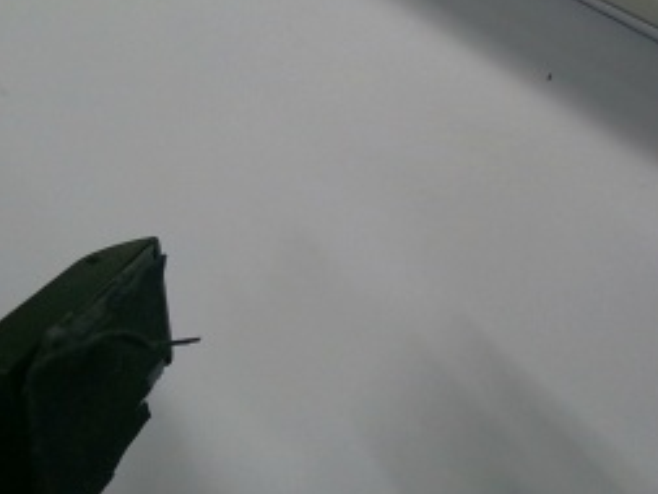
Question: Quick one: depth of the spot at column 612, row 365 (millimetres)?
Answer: roughly 139 mm

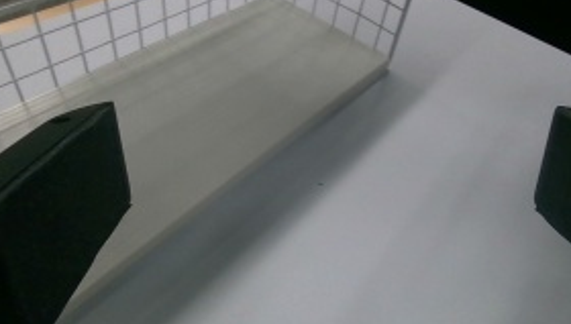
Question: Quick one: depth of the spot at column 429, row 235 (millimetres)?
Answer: roughly 300 mm

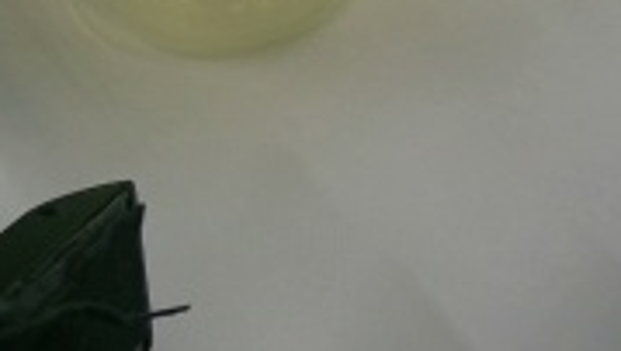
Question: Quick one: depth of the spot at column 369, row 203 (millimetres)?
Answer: roughly 145 mm

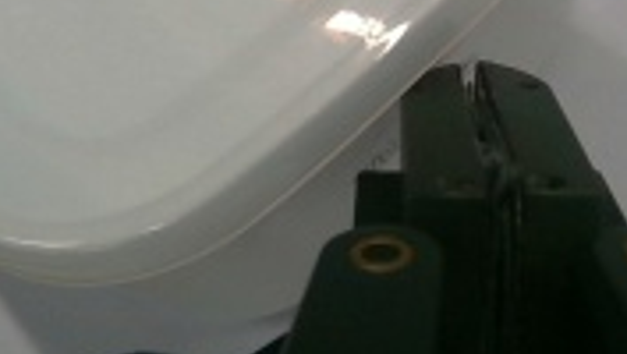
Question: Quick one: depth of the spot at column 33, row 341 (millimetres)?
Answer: roughly 159 mm

